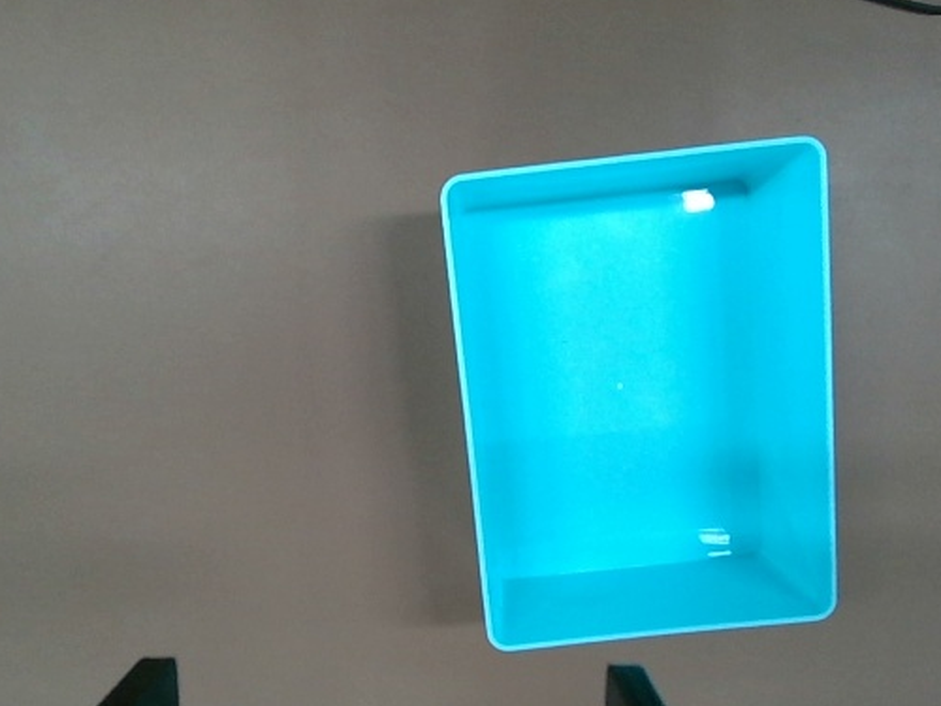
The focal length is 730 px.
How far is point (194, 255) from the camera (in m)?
0.56
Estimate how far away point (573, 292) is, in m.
0.56
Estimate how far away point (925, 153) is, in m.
0.54
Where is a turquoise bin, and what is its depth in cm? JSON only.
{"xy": [640, 296], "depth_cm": 55.9}
